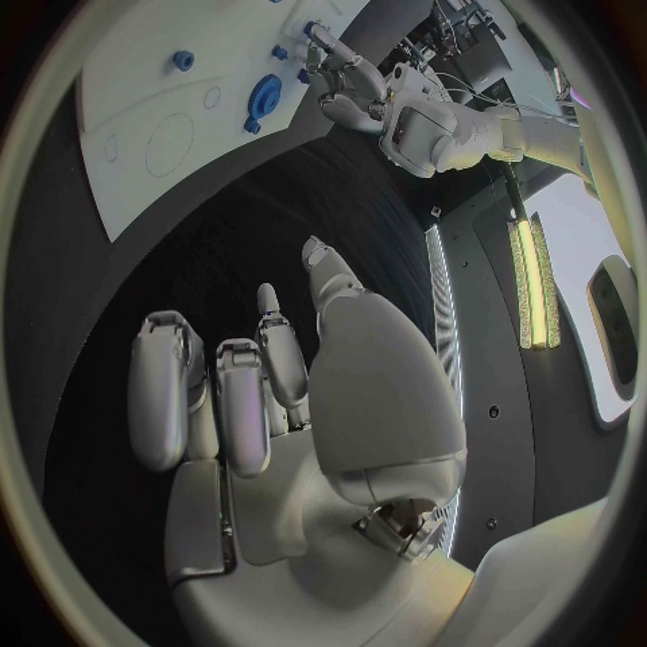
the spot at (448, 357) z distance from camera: 127.5 cm
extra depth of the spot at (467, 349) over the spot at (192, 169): 98.7 cm
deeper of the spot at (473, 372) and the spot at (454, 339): The spot at (454, 339)
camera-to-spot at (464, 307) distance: 134.1 cm
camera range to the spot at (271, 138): 32.4 cm
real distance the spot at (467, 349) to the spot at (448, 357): 16.9 cm
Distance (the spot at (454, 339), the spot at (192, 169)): 178.5 cm
